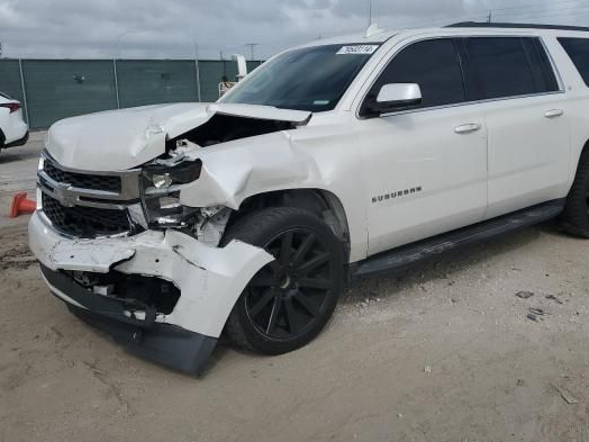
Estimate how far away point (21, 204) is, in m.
7.102
